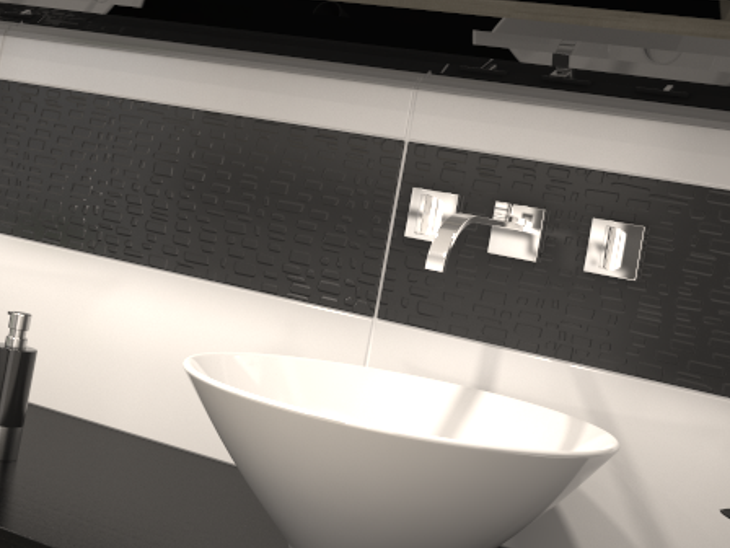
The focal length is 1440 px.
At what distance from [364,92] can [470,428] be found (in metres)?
0.56

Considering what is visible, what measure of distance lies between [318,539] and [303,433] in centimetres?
18

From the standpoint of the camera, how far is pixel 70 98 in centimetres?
254

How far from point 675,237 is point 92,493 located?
0.87 metres

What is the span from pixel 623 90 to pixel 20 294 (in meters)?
1.19

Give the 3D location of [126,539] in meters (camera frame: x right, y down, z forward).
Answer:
(-0.29, 0.32, 1.77)

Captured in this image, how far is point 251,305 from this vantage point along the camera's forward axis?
2.34 metres

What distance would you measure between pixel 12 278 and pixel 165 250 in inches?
13.4

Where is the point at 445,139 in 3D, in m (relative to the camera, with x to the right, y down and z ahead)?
(0.12, -0.20, 2.19)

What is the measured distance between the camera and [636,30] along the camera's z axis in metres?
1.84

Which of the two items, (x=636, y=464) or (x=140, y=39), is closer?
(x=636, y=464)

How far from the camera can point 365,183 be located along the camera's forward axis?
2256 millimetres

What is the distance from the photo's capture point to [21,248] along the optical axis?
258 centimetres

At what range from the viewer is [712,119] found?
6.35 ft

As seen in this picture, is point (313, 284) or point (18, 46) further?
point (18, 46)

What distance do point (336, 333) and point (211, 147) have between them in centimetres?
39

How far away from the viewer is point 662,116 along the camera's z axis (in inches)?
78.2

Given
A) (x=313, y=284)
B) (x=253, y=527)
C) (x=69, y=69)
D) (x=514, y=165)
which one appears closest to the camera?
(x=253, y=527)

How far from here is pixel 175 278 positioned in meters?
2.42

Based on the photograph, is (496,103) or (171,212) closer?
(496,103)

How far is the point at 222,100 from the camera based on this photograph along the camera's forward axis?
239 centimetres

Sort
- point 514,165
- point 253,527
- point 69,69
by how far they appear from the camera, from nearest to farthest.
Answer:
1. point 253,527
2. point 514,165
3. point 69,69

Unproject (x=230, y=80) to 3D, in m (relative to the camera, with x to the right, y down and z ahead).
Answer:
(-0.22, -0.32, 2.38)
